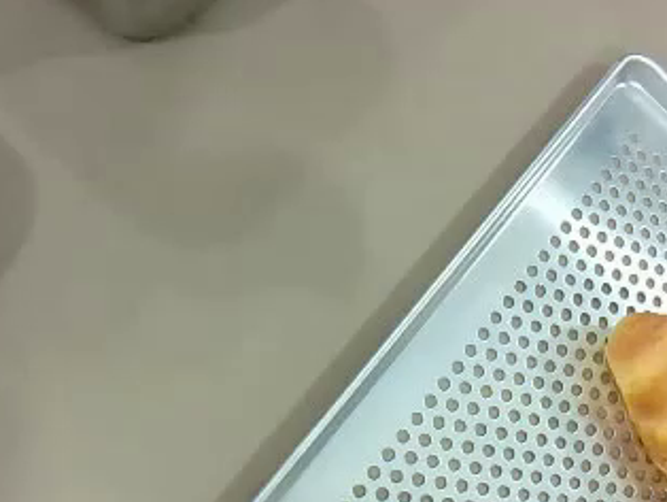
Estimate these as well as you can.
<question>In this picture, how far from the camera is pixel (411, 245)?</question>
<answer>28.1 centimeters.</answer>
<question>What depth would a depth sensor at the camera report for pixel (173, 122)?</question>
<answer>27.9 centimeters.</answer>
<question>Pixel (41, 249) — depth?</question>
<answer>26.1 centimeters.</answer>
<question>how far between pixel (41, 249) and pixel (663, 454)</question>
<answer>23.4 centimeters.</answer>
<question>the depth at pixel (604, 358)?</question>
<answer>28.1 centimeters.</answer>
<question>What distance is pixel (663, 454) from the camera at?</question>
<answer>25.1 centimeters.</answer>
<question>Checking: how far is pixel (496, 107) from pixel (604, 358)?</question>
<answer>10.8 centimeters.</answer>
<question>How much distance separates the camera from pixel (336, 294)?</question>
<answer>27.2 centimeters.</answer>
